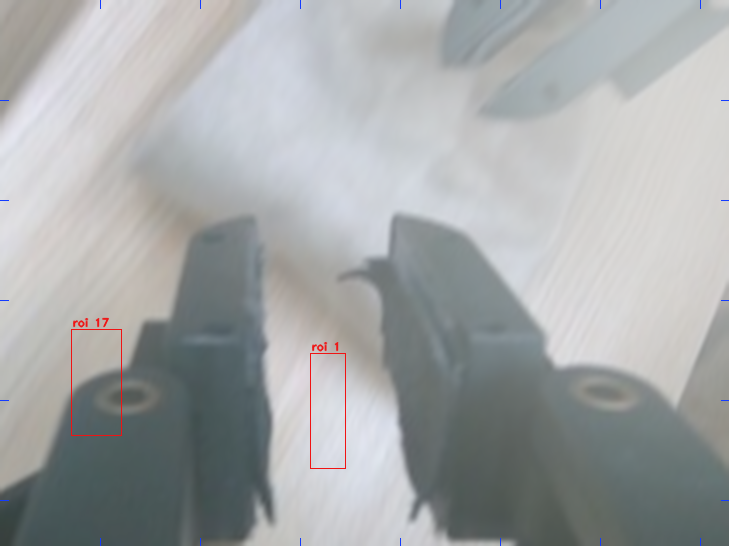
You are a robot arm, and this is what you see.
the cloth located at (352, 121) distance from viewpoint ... 12.3cm
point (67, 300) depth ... 15.8cm
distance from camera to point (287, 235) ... 12.5cm
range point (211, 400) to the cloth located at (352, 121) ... 6.5cm
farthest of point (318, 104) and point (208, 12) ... point (208, 12)
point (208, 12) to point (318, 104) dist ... 7.6cm
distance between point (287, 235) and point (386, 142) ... 2.2cm
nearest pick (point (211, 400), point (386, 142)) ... point (211, 400)
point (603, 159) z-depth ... 20.7cm
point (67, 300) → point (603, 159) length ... 14.1cm
